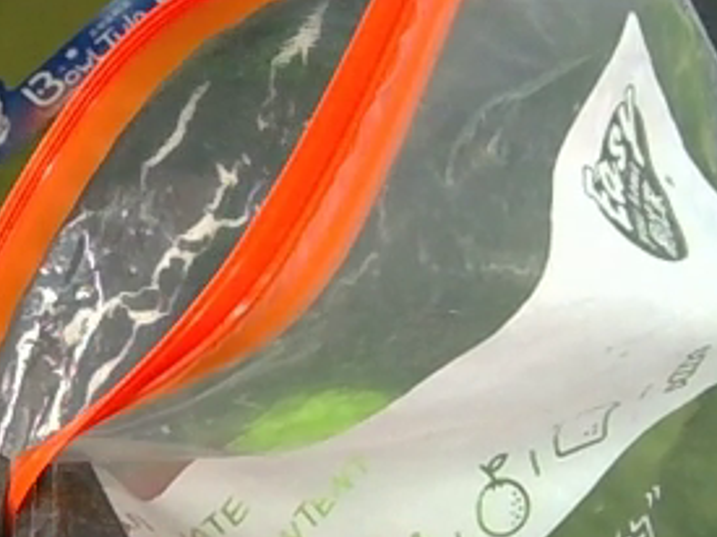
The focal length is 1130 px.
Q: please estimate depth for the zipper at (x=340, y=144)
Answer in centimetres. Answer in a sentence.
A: The camera is 14.3 centimetres from the zipper at (x=340, y=144).
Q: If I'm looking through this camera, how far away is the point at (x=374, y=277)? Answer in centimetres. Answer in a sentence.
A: The camera is 15.0 centimetres from the point at (x=374, y=277).
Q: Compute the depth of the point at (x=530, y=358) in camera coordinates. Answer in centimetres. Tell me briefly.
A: About 16.5 centimetres.
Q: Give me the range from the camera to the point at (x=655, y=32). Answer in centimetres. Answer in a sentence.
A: The camera is 18.5 centimetres from the point at (x=655, y=32).
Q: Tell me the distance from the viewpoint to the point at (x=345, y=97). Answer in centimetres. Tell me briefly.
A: About 14.5 centimetres from the camera.
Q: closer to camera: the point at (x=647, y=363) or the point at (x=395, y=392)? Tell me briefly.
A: The point at (x=395, y=392).
